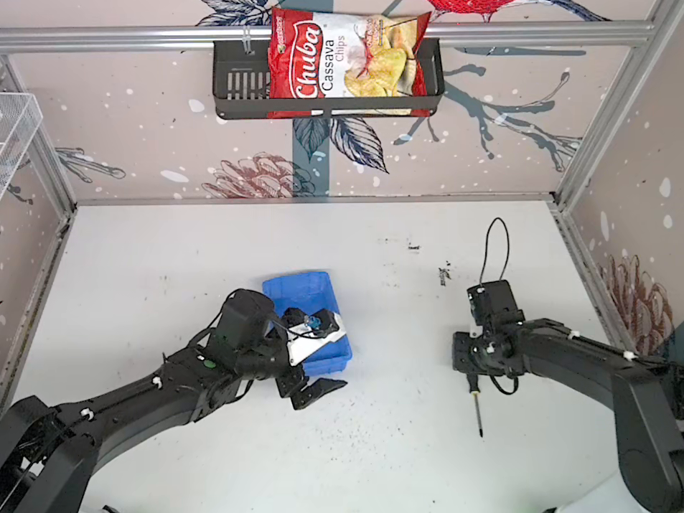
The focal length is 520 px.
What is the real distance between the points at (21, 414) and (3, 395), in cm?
61.3
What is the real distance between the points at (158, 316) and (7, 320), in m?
0.30
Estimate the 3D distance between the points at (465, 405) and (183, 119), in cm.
79.2
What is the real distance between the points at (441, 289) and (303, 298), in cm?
28.6
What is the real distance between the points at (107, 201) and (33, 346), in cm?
42.5
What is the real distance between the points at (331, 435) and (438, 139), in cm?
67.8
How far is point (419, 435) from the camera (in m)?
0.90
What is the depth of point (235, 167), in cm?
121.8
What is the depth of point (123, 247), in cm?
116.6
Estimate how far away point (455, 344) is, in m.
0.88
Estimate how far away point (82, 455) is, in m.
0.44
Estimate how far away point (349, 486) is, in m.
0.84
